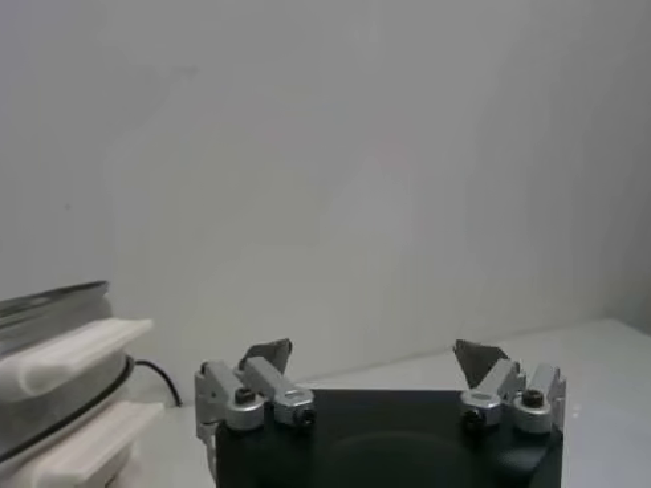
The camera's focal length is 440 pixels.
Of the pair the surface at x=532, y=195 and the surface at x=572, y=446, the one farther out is the surface at x=532, y=195.
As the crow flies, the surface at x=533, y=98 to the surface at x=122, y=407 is 580 mm.
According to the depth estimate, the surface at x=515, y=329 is 605 mm from the camera.
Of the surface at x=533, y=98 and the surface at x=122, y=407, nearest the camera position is the surface at x=122, y=407.
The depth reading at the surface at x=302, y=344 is 628 mm.
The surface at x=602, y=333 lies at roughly 546 mm from the camera.
